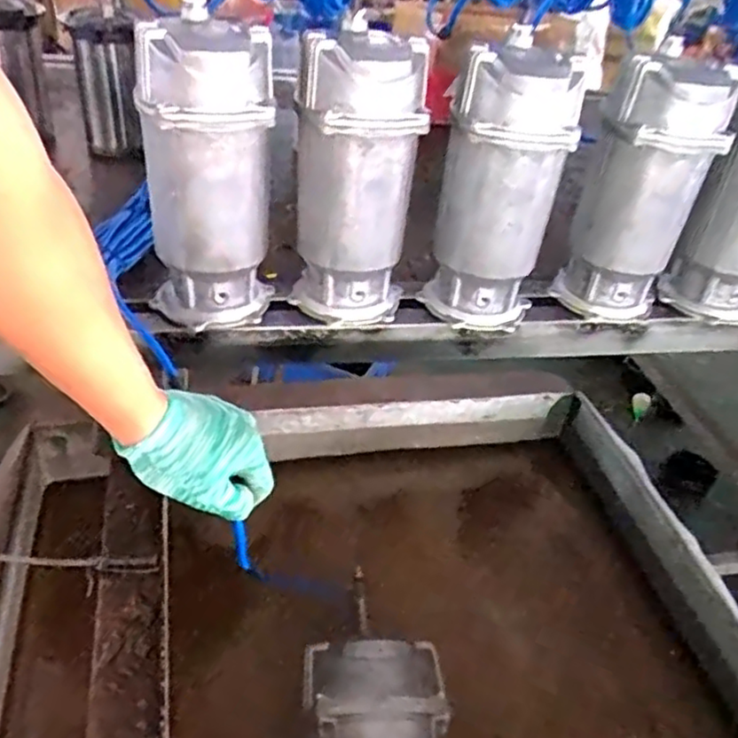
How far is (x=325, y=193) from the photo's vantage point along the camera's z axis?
2.313 ft

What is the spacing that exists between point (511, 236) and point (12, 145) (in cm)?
49.3

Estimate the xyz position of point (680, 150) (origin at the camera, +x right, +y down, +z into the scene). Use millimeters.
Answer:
(332, -233, 725)

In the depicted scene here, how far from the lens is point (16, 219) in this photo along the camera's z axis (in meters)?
0.365

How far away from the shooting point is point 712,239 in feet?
2.687

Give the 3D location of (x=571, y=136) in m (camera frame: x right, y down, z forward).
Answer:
(0.202, -0.232, 0.679)

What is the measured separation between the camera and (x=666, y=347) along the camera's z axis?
92.4 cm

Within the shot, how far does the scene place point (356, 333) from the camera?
792 mm

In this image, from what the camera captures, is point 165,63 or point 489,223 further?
point 489,223

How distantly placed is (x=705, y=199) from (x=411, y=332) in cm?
36.6

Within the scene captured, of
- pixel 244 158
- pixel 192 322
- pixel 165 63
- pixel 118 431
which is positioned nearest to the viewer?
pixel 118 431

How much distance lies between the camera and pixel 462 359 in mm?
823

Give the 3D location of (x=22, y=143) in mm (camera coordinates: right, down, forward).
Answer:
(-180, -117, 354)

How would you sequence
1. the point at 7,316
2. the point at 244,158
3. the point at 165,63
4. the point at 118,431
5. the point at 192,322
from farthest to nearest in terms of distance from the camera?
the point at 192,322, the point at 244,158, the point at 165,63, the point at 118,431, the point at 7,316

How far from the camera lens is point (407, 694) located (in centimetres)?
54.6

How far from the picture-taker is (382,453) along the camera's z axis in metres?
0.747

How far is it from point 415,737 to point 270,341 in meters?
0.445

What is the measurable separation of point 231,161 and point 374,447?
33.0cm

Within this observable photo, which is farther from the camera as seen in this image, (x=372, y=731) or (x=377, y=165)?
(x=377, y=165)

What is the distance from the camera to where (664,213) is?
30.64 inches

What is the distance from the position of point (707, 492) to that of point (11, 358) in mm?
1689

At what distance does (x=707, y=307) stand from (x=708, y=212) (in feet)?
0.539

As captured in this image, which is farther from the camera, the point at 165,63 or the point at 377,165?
the point at 377,165
